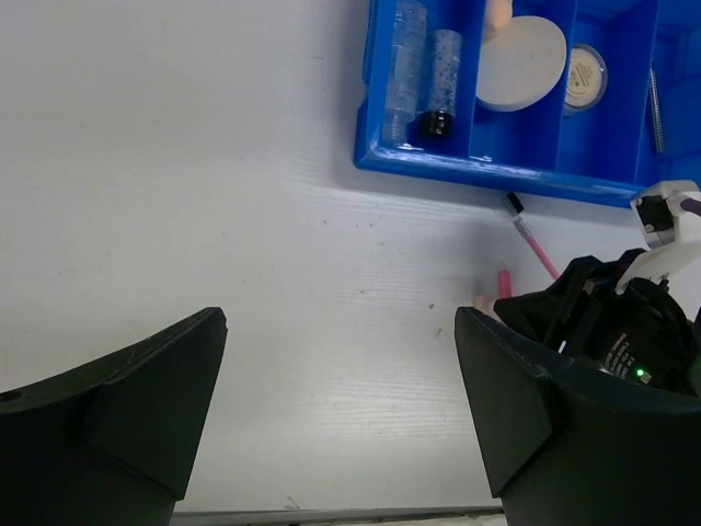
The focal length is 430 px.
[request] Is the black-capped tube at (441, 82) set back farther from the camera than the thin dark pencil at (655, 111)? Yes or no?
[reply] No.
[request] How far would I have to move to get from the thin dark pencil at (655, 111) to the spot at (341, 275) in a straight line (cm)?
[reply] Roughly 37.1 cm.
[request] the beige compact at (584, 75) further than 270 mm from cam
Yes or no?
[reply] Yes.
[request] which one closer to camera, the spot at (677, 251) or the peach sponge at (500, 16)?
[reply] The spot at (677, 251).
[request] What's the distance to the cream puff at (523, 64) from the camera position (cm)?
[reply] Roughly 36.9 cm.
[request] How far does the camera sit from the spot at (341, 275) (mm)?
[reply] Roughly 402 mm.
